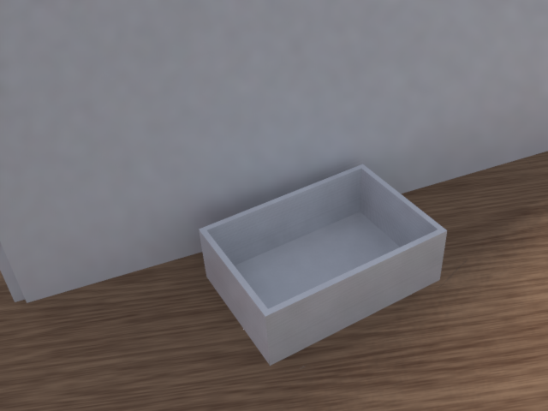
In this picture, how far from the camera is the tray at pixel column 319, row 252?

15.3 inches.

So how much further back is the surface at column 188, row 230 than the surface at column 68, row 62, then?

3.3 inches.

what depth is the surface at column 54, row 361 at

13.3 inches.

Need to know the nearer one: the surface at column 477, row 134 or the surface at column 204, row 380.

The surface at column 204, row 380.

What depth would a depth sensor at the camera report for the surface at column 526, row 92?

16.6 inches.

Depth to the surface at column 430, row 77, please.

15.2 inches.

